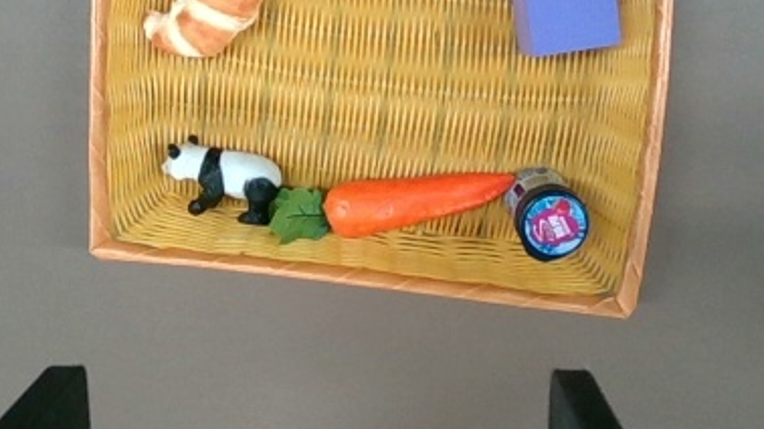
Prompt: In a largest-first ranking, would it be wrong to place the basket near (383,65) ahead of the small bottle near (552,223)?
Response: no

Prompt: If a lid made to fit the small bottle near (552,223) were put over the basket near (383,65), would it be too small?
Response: yes

